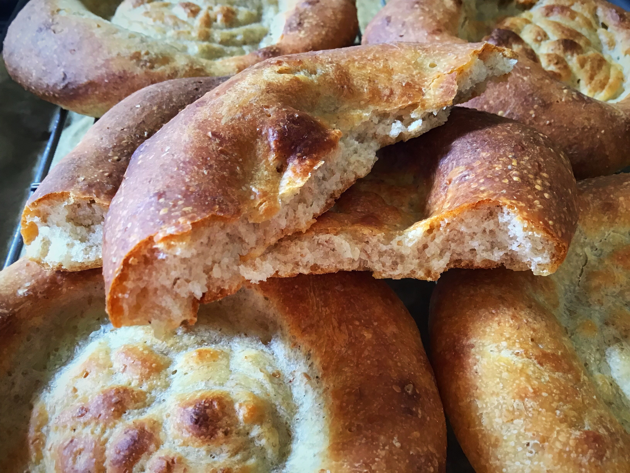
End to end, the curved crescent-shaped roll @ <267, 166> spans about 0.14 metres.
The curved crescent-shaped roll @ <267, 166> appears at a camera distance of 0.22 metres.
